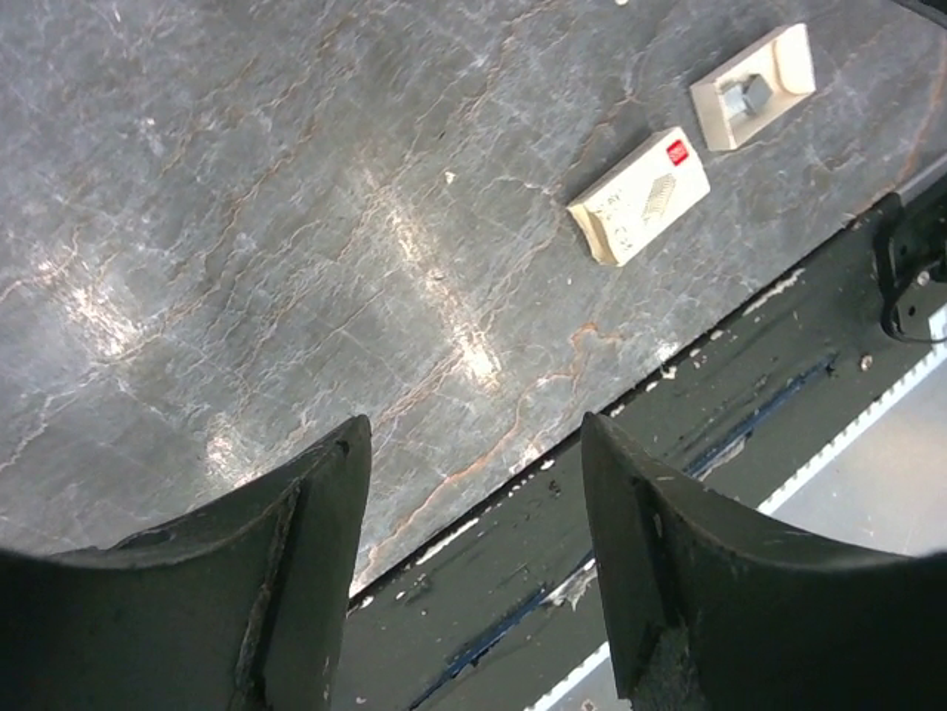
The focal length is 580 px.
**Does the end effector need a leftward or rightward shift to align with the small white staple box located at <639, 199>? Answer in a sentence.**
To line up with the small white staple box located at <639, 199>, the gripper must shift right.

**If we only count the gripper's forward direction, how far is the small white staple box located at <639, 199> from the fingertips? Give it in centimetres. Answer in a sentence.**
The forward offset of the small white staple box located at <639, 199> from the gripper's fingertips along the approach axis is 11.2 centimetres.

